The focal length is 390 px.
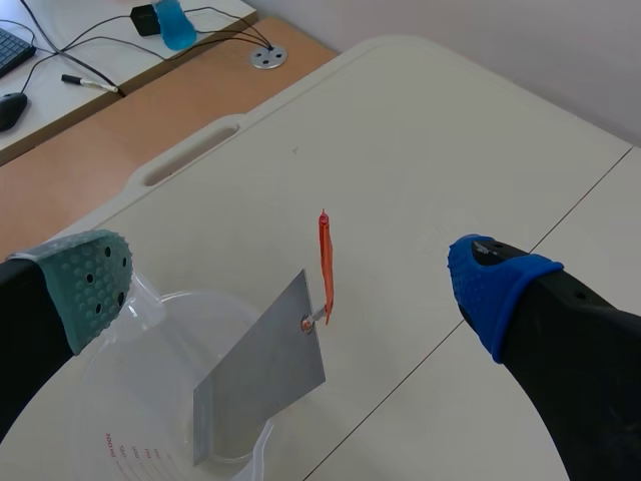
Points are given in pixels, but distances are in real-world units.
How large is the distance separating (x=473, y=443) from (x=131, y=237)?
0.937ft

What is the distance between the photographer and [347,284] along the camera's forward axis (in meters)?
0.28

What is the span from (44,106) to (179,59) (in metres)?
0.27

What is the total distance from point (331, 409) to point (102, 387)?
5.06 inches

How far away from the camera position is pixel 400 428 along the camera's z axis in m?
0.23

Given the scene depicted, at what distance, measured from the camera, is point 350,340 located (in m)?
0.26

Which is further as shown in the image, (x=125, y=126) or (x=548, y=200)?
(x=125, y=126)

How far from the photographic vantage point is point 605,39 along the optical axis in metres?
0.41

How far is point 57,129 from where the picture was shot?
726 millimetres

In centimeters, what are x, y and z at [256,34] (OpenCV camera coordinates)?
(-14.8, -43.2, 82.5)

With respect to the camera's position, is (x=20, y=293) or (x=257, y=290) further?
(x=257, y=290)

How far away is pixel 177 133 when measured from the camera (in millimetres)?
691

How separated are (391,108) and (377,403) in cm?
26.0

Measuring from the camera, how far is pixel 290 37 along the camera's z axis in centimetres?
81.0

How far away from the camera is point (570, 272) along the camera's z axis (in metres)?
0.27

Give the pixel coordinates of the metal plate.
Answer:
(261, 381)

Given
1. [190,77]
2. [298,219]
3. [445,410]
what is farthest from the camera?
[190,77]

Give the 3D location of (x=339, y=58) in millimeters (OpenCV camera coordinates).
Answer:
(13, -189, 412)
